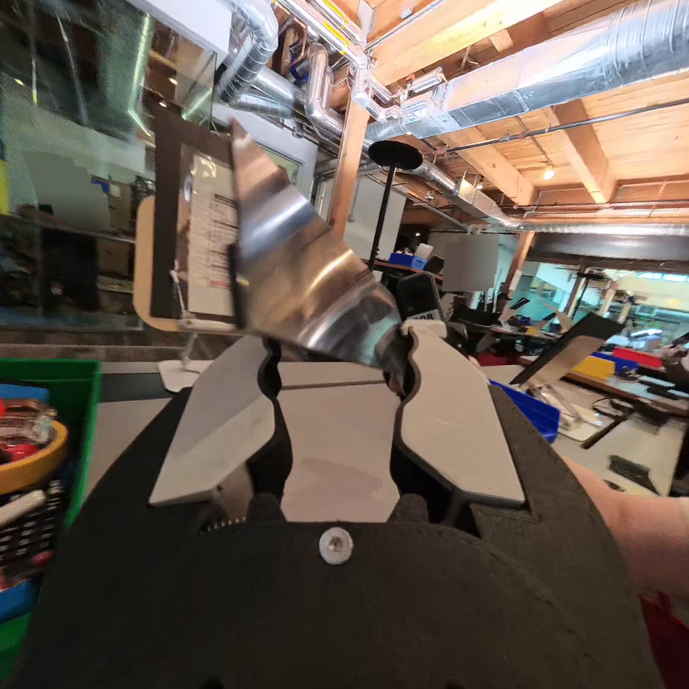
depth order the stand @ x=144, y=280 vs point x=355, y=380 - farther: point x=355, y=380
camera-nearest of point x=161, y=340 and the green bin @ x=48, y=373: green bin @ x=48, y=373
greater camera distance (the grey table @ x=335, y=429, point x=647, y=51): point x=647, y=51
